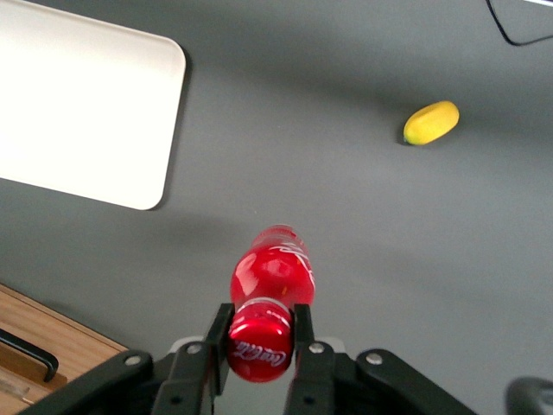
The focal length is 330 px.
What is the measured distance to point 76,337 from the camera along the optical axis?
0.55 m

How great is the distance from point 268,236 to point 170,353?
12.7cm

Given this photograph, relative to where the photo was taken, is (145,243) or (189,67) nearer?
(189,67)

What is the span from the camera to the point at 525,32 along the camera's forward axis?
0.50 meters

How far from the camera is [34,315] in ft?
1.77

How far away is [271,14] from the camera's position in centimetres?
49.2

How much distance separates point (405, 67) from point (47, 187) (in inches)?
23.55

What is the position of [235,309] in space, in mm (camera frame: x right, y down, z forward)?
(-22, 49, 160)

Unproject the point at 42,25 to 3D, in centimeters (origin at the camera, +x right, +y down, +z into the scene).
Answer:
(-35.2, -27.0, 48.9)

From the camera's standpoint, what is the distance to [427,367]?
60.5cm

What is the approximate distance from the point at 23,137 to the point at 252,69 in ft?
1.23

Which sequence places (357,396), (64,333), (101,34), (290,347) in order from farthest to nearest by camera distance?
1. (64,333)
2. (101,34)
3. (290,347)
4. (357,396)

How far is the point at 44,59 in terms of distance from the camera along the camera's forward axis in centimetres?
49.7

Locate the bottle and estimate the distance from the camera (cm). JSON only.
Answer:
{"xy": [272, 277], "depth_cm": 17.1}

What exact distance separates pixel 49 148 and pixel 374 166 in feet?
1.70

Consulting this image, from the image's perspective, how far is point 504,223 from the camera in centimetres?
55.8

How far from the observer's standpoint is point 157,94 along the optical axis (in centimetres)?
50.8

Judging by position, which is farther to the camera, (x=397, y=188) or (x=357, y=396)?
(x=397, y=188)
